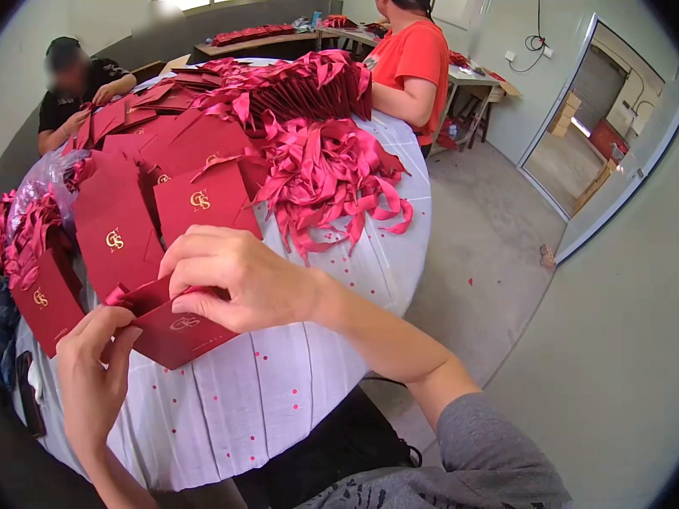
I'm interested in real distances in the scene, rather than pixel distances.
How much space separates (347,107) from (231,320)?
1.745 ft

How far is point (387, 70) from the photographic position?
0.607 m

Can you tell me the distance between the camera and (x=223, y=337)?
0.271 metres

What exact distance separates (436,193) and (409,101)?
47.79 inches

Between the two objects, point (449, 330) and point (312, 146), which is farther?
point (449, 330)

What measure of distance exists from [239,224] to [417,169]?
360mm

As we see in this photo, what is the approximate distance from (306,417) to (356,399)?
0.224 meters

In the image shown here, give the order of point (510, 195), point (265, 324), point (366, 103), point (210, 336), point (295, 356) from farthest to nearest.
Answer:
point (510, 195) > point (366, 103) > point (295, 356) > point (210, 336) > point (265, 324)

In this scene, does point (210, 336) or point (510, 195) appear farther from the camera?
point (510, 195)

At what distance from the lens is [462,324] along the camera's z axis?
1203 mm

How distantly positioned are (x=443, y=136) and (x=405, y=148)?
1.575 metres

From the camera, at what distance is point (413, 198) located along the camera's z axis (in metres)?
0.447

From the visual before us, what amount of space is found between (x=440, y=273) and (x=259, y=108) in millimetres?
1230

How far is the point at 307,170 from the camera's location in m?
0.383

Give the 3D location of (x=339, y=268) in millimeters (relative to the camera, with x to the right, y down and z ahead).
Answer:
(0, 19, 360)

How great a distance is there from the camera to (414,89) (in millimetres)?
569

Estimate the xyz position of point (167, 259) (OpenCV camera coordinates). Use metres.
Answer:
(-0.130, 0.003, 0.168)

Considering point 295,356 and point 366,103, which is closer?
point 295,356

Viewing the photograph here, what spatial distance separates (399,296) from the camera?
1.130 ft

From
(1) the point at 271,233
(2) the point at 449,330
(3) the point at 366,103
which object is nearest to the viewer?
(1) the point at 271,233

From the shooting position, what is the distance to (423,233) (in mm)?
408

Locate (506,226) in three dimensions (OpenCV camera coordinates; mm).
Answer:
(1223, -210, 1629)

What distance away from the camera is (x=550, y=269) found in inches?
56.94
